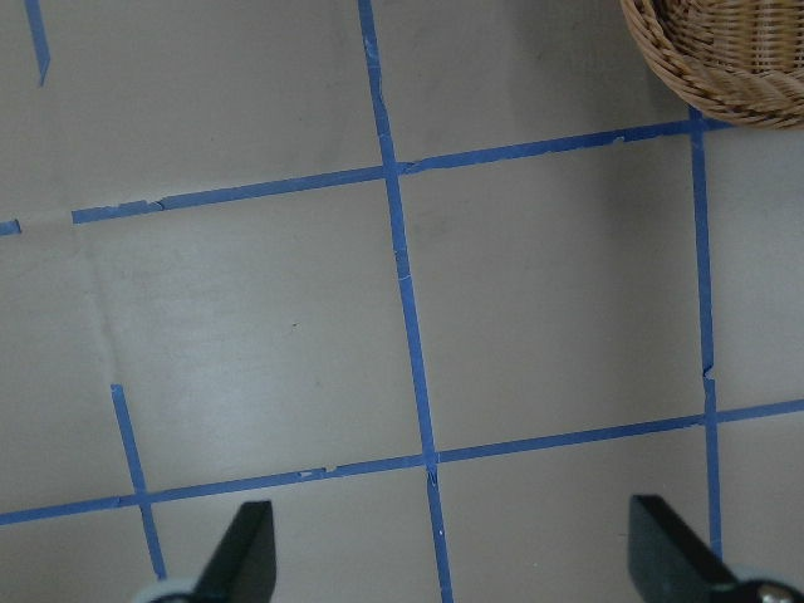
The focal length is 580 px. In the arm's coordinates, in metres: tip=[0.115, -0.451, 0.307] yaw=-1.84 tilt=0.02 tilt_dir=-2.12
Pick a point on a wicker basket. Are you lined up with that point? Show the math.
Wicker basket: pixel (730, 55)
Where the gripper would land: (416, 333)
Gap right in the image ≈ 0.232 m
Gap up in the image ≈ 0.202 m
Image right, in the arm's axes = (cos(yaw), sin(yaw)) = (cos(-1.84), sin(-1.84)) = (-0.266, -0.964)
Image up, in the arm's axes = (-sin(yaw), cos(yaw)) = (0.964, -0.266)
Move = gap right × image right + gap up × image up = 0.232 × (-0.266, -0.964) + 0.202 × (0.964, -0.266) = (0.133, -0.277) m
Target = tip + move = (0.115, -0.451) + (0.133, -0.277) = (0.248, -0.728) m
Length of the move = √(0.133² + (-0.277)²) = 0.307 m
Lined up (within 0.02 m)? 0.307 ≥ 0.02, so no
